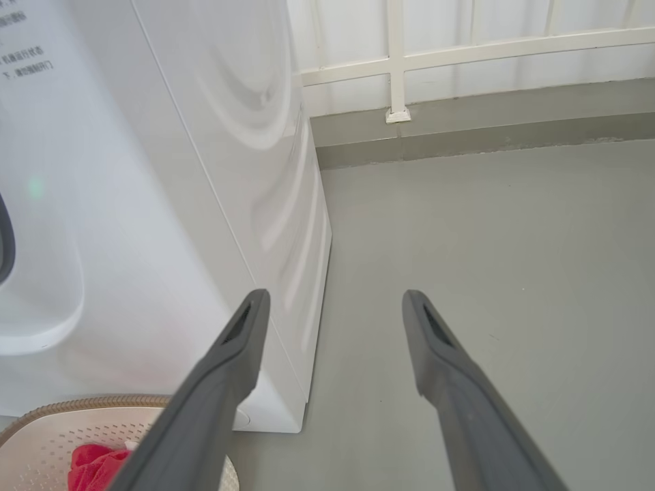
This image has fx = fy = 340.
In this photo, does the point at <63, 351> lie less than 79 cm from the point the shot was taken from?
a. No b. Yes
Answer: b
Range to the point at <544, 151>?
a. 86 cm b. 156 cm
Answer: a
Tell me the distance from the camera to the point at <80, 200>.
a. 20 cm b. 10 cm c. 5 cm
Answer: a
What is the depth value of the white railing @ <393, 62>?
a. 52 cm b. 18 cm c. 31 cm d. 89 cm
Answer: d
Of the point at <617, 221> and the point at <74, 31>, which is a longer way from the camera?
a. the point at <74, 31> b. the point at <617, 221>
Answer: b
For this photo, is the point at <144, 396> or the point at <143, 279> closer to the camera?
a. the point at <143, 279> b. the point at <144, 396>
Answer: a
